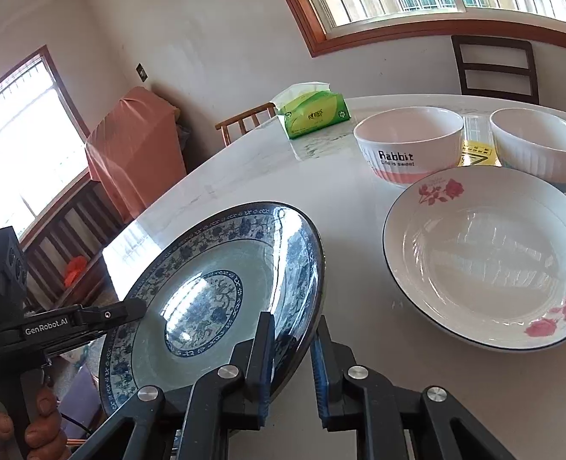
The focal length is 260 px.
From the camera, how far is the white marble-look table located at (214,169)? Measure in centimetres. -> approximately 57.4 centimetres
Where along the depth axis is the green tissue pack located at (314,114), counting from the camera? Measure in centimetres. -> approximately 48.0 centimetres
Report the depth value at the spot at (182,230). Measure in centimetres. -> approximately 38.8 centimetres
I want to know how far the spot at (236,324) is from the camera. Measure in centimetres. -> approximately 16.0 centimetres
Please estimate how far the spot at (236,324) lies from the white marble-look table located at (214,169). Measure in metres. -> approximately 0.476 metres
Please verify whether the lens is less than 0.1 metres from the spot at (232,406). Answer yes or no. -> yes
